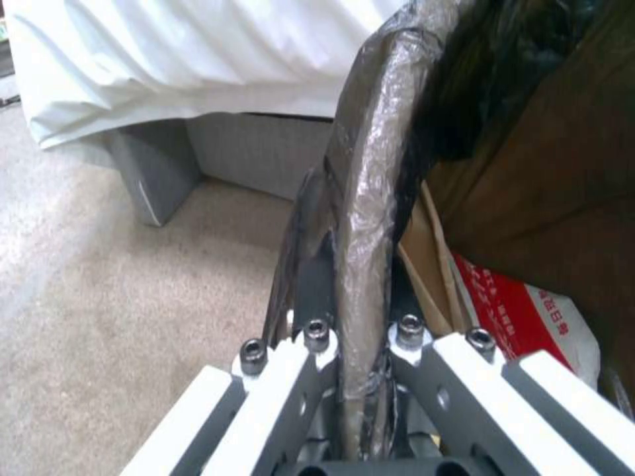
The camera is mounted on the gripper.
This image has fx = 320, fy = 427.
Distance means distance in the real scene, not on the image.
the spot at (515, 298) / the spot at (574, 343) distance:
4.1 cm
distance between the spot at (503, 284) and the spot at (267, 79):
28.7 cm
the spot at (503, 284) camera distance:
25.0 cm
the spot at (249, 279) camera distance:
55.4 cm
